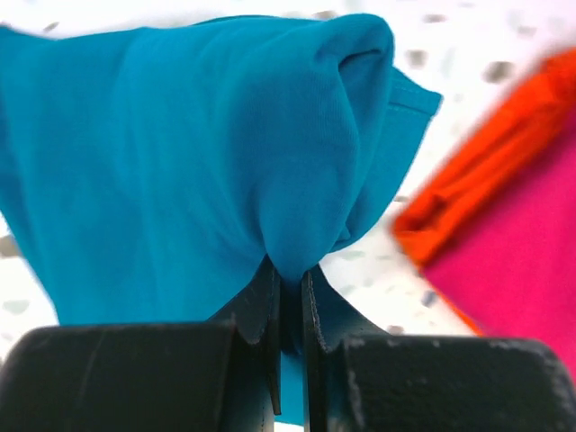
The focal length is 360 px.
Depth-wise, which is further back, the spot at x=72, y=305 or the spot at x=433, y=197?
the spot at x=433, y=197

How far does the spot at x=480, y=48 lie from the point of view of this shot? In centimeters, please. A rough figure will do.
24 cm

How far off is the spot at x=173, y=304 from whoever took this picture? In centimeters, please. A rough figure will do.
20 cm

Is the spot at x=59, y=53 nearer than 40 cm to the camera or not?
yes

Using depth, how far is the spot at x=66, y=224 from the spot at x=72, y=305? In centimeters, please. A rough figure will do.
5 cm

Find the distance between the spot at x=66, y=224 and the camera. In centimeters, please. A rough figure will do.
20 cm

